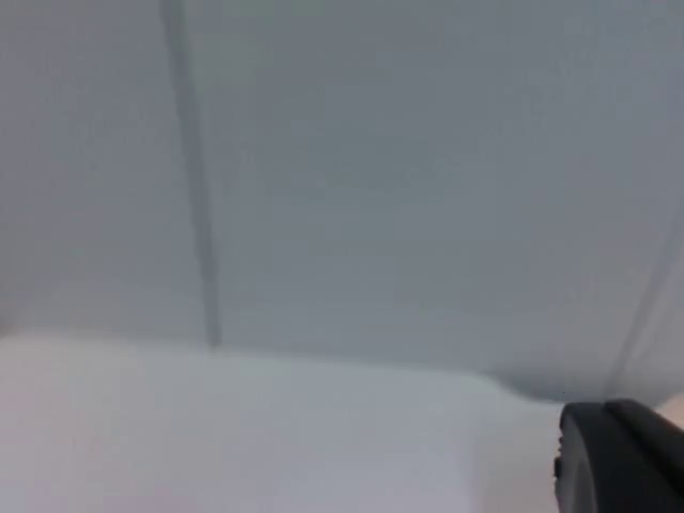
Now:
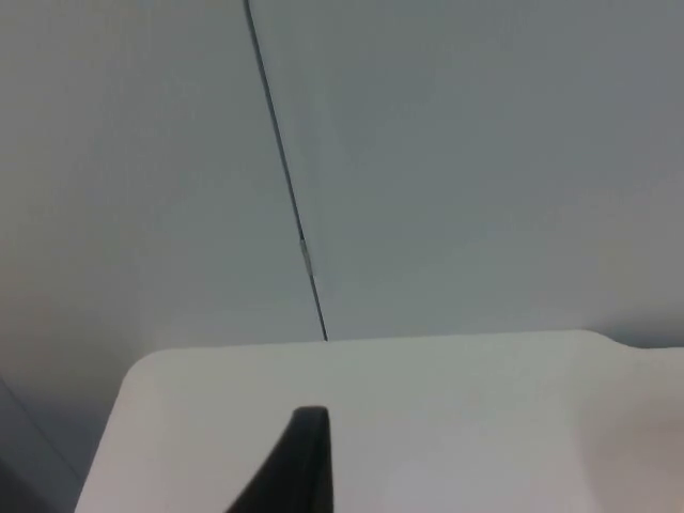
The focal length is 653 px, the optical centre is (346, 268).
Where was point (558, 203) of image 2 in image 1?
[467, 232]
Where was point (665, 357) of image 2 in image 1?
[544, 408]
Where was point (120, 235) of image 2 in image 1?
out of view
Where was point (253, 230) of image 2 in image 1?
[148, 208]
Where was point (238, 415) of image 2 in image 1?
[92, 415]
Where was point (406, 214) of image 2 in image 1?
[316, 217]
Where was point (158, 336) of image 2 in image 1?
[14, 317]
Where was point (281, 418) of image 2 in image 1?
[142, 424]
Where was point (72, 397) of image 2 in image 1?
out of view
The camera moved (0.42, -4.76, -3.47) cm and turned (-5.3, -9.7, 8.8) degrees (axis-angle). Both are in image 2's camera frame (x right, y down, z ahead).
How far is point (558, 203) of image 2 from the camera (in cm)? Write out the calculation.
Match in image 1: (467, 232)
Lens distortion: small
With the camera's turn undone = (467, 232) rotated by (5.3, 9.7, -8.8) degrees = (576, 140)
Disparity in y = 140 - 203 = -63 px
Pixels from centre = 140 - 268 = -128 px
Depth = (focal length * move down - pixels from centre * move ahead) / disparity = (653 * (-4.76) - (-128) * (-3.47)) / (-63) = (-3108.28 - 444.16) / (-63) = -3552.44 / (-63) = 56.4 cm
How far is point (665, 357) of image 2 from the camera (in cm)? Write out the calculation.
Match in image 1: (544, 408)
Lens distortion: small
With the camera's turn undone = (544, 408) rotated by (5.3, 9.7, -8.8) degrees = (685, 311)
Disparity in y = 311 - 357 = -46 px
Pixels from centre = 311 - 268 = 43 px
Depth = (focal length * move down - pixels from centre * move ahead) / disparity = (653 * (-4.76) - 43 * (-3.47)) / (-46) = (-3108.28 - (-149.21)) / (-46) = -2959.07 / (-46) = 64.3 cm
